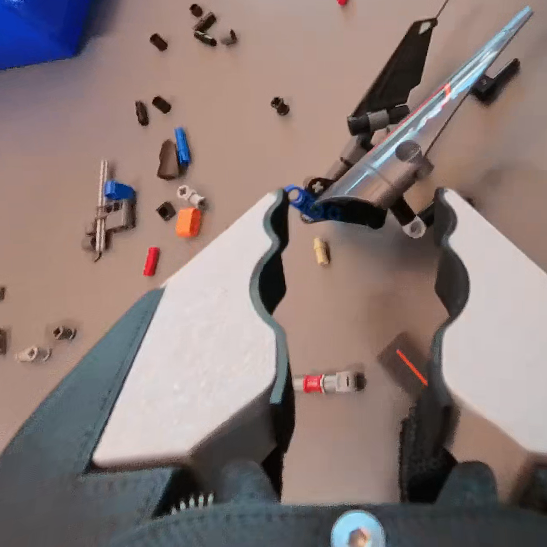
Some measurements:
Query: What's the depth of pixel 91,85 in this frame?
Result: 310 millimeters.
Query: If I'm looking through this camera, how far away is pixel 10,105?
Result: 344 millimeters.
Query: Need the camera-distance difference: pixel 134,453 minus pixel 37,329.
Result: -209 millimeters.
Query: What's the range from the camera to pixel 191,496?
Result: 71 millimeters.
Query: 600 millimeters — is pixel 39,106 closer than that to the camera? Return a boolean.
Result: True
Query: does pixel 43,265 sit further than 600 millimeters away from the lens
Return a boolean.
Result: False
